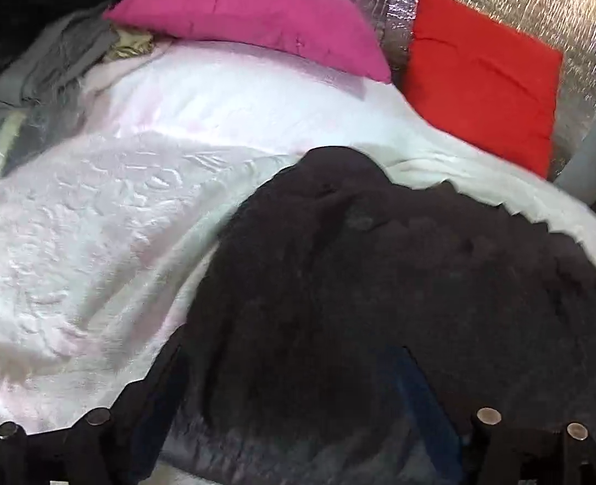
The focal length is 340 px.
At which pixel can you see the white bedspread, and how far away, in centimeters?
[45, 267], 22.5 centimeters

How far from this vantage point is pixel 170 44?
404 mm

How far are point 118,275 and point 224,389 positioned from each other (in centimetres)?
13.6

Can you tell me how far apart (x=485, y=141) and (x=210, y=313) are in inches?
24.19

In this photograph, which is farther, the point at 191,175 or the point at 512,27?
the point at 512,27

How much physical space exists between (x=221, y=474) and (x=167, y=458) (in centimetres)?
3.2

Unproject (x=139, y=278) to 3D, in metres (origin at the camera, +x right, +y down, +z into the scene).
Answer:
(-0.117, 0.026, 0.230)

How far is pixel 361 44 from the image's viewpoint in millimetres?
360

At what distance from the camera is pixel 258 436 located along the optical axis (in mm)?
138

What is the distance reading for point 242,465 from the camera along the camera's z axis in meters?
0.136

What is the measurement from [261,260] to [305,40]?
295mm

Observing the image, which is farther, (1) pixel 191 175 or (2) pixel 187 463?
(1) pixel 191 175

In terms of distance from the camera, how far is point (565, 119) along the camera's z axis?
0.653m

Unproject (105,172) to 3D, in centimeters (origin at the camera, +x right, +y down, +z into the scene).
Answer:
(-21.0, -7.9, 32.2)

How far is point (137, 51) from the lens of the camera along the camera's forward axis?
37.7cm

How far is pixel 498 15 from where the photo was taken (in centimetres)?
56.2

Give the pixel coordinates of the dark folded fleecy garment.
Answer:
(402, 311)

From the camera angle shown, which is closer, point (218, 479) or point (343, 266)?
point (218, 479)

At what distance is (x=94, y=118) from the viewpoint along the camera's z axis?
0.398m
